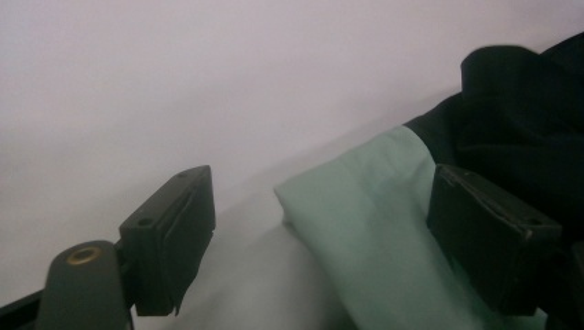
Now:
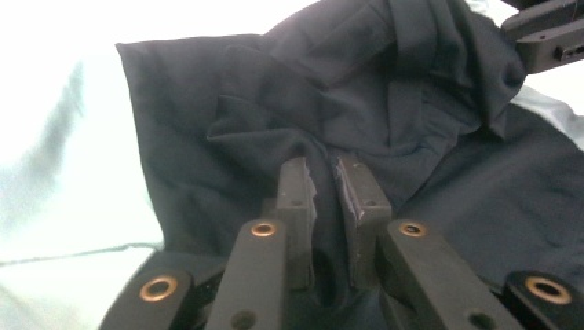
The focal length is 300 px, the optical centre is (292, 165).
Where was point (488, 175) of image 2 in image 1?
out of view
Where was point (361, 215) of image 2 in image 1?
moved
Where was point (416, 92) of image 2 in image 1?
out of view
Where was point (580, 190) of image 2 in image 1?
out of view
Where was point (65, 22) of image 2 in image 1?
out of view
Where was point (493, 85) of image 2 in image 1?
out of view
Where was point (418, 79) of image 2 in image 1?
out of view
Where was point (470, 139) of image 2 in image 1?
out of view
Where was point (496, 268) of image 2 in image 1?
out of view
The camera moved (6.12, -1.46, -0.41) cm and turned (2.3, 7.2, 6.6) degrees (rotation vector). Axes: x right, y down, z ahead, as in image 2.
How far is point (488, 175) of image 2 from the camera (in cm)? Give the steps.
Match in image 1: out of view, so can't triangulate
Estimated depth ≈ 17.8 cm
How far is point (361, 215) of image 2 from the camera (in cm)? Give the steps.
Match in image 1: it moved, so can't triangulate
Estimated depth ≈ 7.4 cm
